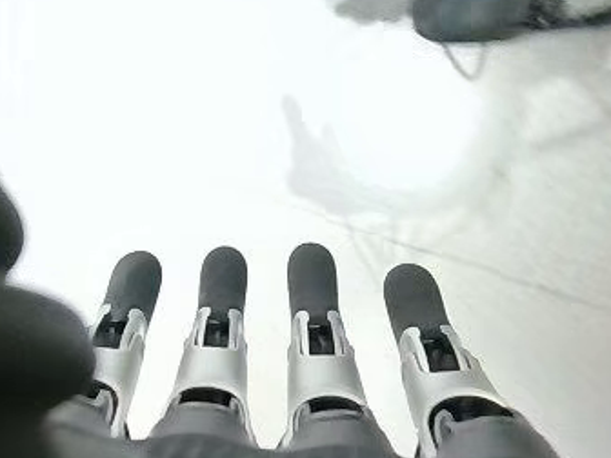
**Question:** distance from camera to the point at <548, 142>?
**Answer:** roughly 542 mm

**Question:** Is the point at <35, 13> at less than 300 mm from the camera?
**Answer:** no

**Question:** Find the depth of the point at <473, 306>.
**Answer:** roughly 586 mm

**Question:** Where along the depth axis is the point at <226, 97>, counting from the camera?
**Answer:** roughly 576 mm

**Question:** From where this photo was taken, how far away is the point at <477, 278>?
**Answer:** roughly 579 mm

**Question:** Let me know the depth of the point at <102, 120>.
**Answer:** roughly 596 mm

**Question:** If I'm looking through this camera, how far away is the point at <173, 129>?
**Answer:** roughly 589 mm

